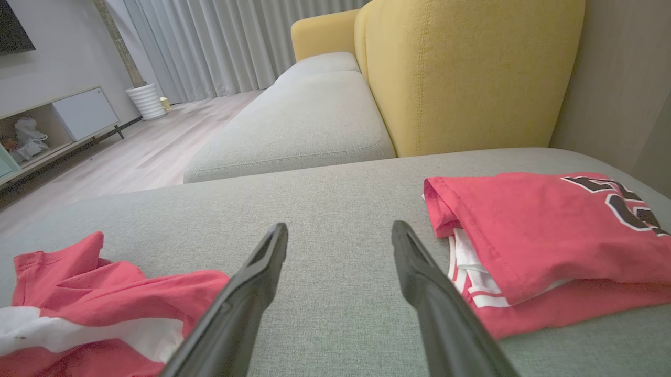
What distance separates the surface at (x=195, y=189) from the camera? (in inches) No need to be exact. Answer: 18 in.
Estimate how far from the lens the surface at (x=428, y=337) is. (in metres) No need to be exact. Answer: 0.07 m.
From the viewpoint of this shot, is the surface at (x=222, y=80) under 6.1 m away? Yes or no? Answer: Yes.
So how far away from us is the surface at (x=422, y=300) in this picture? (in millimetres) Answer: 79 mm.
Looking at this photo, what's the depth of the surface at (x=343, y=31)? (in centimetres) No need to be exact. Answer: 242 cm.
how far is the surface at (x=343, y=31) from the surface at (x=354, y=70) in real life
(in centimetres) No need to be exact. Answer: 118 cm.
